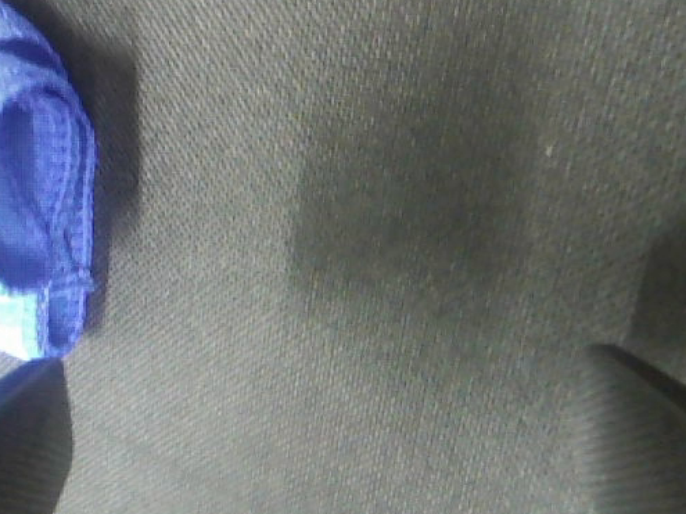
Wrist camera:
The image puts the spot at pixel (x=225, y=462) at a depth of nineteen centimetres.
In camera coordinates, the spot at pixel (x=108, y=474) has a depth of twenty-one centimetres.
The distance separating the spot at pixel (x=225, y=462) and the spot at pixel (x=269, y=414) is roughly two centimetres.
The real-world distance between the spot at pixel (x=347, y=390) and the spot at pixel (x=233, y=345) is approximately three centimetres.
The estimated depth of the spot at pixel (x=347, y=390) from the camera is seventeen centimetres.
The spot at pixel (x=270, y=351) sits seventeen centimetres from the camera.
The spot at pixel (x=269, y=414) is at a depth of eighteen centimetres.
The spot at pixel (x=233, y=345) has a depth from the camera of seventeen centimetres.
